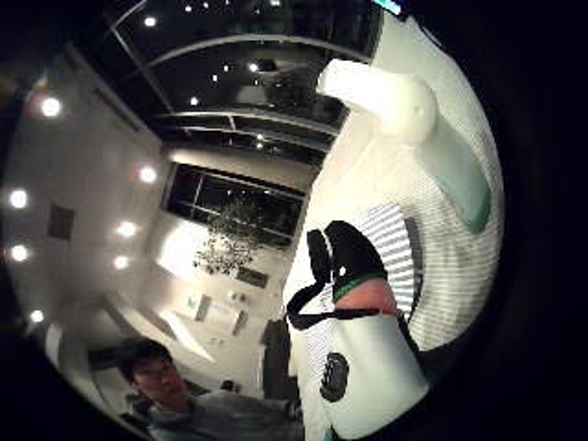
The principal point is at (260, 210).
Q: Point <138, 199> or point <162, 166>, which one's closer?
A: point <138, 199>
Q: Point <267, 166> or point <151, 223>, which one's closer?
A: point <267, 166>
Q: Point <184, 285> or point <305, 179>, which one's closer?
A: point <305, 179>
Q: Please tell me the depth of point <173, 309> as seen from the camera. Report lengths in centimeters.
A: about 303 centimetres
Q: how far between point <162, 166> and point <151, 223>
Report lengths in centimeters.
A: about 165 centimetres
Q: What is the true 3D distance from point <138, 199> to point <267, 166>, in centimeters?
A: about 320 centimetres
